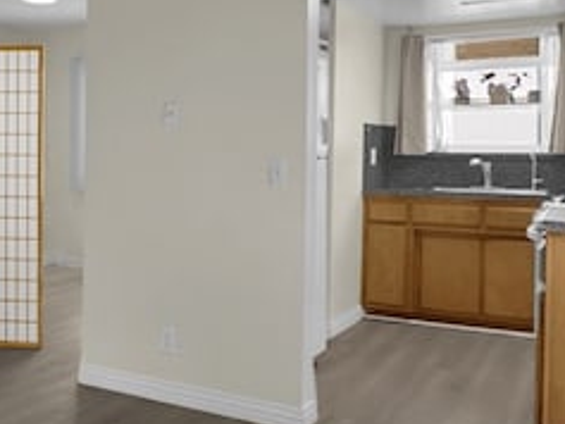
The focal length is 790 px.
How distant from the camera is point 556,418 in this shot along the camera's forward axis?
338 cm

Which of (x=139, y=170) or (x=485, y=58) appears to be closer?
(x=139, y=170)

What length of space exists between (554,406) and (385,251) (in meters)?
2.86

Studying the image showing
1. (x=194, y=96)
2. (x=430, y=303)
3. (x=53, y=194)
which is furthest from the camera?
(x=53, y=194)

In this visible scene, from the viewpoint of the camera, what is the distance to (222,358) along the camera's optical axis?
385cm

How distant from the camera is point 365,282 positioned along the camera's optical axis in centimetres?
625

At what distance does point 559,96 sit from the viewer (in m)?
6.31

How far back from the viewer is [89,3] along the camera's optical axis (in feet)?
13.2

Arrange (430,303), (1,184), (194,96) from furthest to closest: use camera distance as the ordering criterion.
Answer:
1. (430,303)
2. (1,184)
3. (194,96)

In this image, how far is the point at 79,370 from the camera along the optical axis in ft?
13.9

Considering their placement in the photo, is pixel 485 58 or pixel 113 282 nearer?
pixel 113 282

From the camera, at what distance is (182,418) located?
3757mm

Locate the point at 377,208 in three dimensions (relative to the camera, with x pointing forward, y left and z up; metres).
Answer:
(6.18, -0.66, 0.04)

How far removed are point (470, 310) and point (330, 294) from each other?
1.11 metres

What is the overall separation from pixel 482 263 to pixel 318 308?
163 cm

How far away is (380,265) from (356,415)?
92.2 inches

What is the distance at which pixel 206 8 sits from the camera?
3.78m

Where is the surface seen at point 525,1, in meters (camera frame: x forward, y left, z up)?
(5.70, -1.56, 1.42)

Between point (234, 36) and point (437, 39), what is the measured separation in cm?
329

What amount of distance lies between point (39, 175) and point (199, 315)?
66.2 inches

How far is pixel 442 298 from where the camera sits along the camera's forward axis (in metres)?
6.08

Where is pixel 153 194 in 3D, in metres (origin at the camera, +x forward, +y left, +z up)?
(3.96, 0.65, 0.09)
